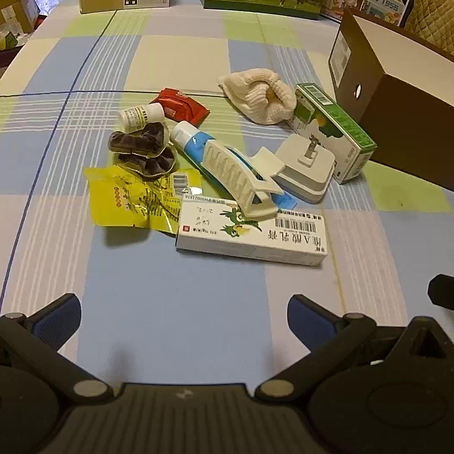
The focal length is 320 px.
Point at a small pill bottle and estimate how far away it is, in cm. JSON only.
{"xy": [134, 117], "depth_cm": 33.0}
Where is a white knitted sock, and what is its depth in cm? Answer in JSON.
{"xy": [258, 92], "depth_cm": 34.1}
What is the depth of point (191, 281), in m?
0.26
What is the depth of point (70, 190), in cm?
30.1
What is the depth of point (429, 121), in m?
0.28
